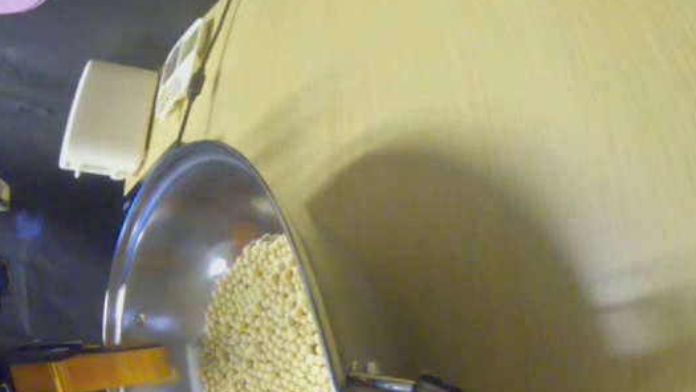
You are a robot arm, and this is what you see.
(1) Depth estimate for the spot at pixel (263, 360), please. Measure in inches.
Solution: 10 in
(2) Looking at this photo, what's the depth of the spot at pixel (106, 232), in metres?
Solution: 0.99 m
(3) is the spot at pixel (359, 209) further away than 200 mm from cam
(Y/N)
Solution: Y
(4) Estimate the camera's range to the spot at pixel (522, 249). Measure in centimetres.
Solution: 20 cm
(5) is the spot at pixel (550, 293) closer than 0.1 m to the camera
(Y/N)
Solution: N
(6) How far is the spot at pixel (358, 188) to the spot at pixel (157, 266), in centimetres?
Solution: 17 cm
